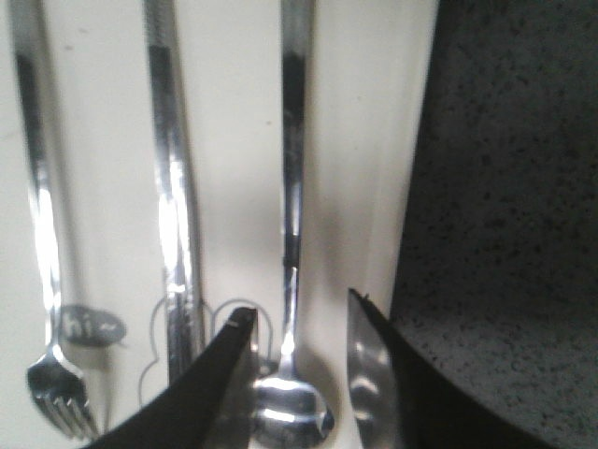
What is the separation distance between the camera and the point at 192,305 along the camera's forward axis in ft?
0.561

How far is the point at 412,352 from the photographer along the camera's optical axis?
0.088 m

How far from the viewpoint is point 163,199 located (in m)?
0.162

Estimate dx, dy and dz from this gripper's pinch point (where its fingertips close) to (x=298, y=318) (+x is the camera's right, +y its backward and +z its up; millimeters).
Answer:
(-2, -50, -6)

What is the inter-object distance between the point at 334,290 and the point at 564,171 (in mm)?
82

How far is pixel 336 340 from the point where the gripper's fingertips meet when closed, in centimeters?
5.3

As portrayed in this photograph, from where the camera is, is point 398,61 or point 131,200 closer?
point 398,61

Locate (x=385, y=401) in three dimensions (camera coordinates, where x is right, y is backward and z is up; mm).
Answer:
(15, -78, -32)

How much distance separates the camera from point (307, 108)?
148 mm

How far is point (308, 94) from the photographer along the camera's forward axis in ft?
0.480

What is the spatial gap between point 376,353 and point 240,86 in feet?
0.317

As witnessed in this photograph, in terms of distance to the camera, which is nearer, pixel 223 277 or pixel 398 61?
pixel 398 61

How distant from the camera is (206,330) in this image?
0.570 ft

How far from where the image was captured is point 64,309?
0.179 m

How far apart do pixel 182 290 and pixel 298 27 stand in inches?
3.91

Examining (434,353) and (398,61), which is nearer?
(398,61)

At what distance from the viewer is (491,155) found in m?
0.145

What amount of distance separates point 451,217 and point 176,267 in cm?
9.8

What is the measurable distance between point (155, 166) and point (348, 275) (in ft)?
0.251

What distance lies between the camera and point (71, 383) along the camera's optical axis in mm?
172

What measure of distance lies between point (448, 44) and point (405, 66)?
0.048 ft

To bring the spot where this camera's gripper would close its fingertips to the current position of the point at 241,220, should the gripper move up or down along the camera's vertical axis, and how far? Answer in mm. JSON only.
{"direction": "up", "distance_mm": 30}

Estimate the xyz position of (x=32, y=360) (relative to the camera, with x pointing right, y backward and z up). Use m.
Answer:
(-0.107, -0.188, -0.059)

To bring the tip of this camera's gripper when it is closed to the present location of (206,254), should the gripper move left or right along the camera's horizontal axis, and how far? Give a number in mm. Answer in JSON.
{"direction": "left", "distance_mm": 35}

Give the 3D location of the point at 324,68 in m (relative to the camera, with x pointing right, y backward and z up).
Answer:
(0.009, -0.143, 0.045)
